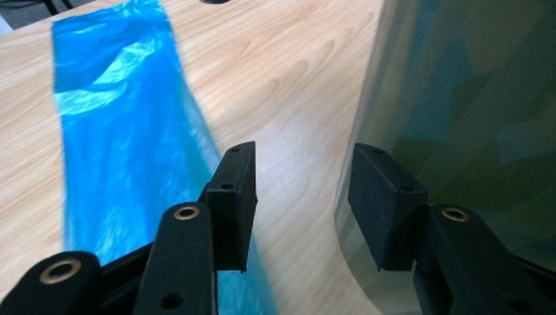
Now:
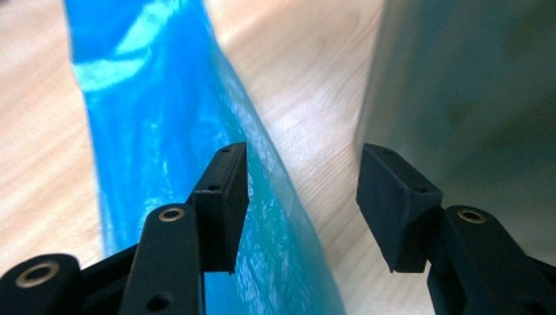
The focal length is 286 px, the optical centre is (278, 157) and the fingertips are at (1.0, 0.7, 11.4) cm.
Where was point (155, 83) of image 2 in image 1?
[127, 111]
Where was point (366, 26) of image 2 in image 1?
[314, 71]
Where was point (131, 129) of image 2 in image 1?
[103, 149]
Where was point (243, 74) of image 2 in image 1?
[204, 107]
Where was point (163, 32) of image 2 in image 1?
[139, 69]
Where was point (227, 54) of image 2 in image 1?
[192, 90]
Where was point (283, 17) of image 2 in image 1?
[244, 63]
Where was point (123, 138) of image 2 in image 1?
[95, 157]
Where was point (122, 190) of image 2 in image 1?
[89, 203]
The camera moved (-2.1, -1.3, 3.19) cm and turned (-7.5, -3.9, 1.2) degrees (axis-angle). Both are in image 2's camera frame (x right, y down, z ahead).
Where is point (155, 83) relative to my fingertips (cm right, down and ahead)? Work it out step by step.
In image 1: (127, 111)
Lens distortion: small
Corrected for the turn = (127, 111) rotated by (7.5, 3.9, -1.2) degrees = (146, 77)
Disparity in x = 146 - 155 = -9 px, too small to triangulate
Depth by eye: about 20.7 cm
Right of the camera = (x - centre x) * depth / focal length = (155 - 278) * 20.7 / 286 = -8.9 cm
Down from the camera = (y - centre y) * depth / focal length = (83 - 157) * 20.7 / 286 = -5.4 cm
From the fingertips = (right, down, depth) - fingertips = (-8.9, -5.4, 20.7) - (1.0, 0.7, 11.4) = (-9.9, -6.1, 9.3) cm
Between the fingers? no
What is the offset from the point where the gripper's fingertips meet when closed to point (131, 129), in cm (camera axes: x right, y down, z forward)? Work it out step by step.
In image 1: (103, 149)
Lens distortion: small
Corrected for the turn = (103, 149) rotated by (7.5, 3.9, -1.2) degrees = (126, 116)
Disparity in y = 116 - 129 = -13 px
Pixels from centre = 116 - 157 = -41 px
Depth = (focal length * move down - pixels from centre * move ahead) / disparity = (286 * (-1.3) - (-41) * 3.19) / (-13) = (-371.8 - (-130.79)) / (-13) = -241.01 / (-13) = 18.5 cm
Right of the camera = (x - centre x) * depth / focal length = (131 - 278) * 18.5 / 286 = -9.5 cm
Down from the camera = (y - centre y) * depth / focal length = (129 - 157) * 18.5 / 286 = -1.8 cm
From the fingertips = (right, down, depth) - fingertips = (-9.5, -1.8, 18.5) - (1.0, 0.7, 11.4) = (-10.5, -2.5, 7.1) cm
Between the fingers? no
